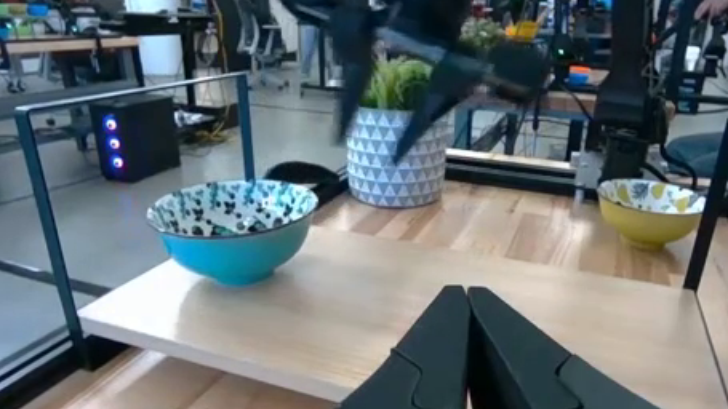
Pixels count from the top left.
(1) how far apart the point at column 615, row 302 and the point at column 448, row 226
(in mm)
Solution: My estimate is 249 millimetres.
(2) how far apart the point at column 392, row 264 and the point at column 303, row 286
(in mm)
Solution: My estimate is 82 millimetres.
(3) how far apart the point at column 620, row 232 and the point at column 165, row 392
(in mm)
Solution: My estimate is 471 millimetres.
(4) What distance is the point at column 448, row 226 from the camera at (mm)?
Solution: 609 millimetres or so.
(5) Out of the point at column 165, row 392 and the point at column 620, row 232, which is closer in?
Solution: Looks like the point at column 165, row 392.
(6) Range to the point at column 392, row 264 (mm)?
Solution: Close to 441 millimetres.
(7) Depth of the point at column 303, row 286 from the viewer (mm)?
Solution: 400 millimetres.
